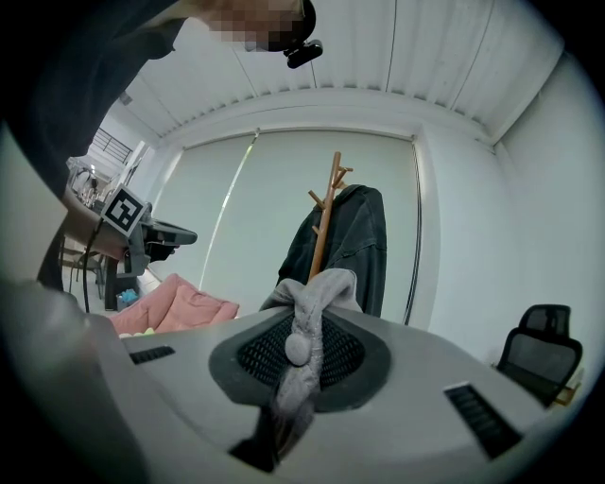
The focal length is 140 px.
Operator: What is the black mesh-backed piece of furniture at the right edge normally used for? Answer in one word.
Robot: Sitting
Operator: Would you say the surface at x=374, y=166 is behind the surface at x=283, y=120, depth-wise, from the camera's view? Write 1 for yes and 0 for no.
Robot: 0
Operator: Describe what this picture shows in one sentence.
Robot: A fisheye view of a white room shows a grey fabric item draped over a pale surface, with a dark jacket on a wooden stand behind it, a pink cushioned item, a black mesh chair and a person at the upper left.
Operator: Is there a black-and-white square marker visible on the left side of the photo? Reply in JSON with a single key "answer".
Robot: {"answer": "yes"}
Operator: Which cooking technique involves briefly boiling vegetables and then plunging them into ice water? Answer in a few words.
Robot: Blanching
Operator: distance from the coat stand at x=321, y=233 to the surface at x=401, y=139? Answer in cm.
Robot: Roughly 146.3 centimeters
Operator: What distance is the surface at x=393, y=200 from the camera at? Answer in cm.
Robot: Roughly 100.7 centimeters
Operator: i need the depth for the coat stand at x=321, y=233
Answer in cm.
Robot: Roughly 54.5 centimeters
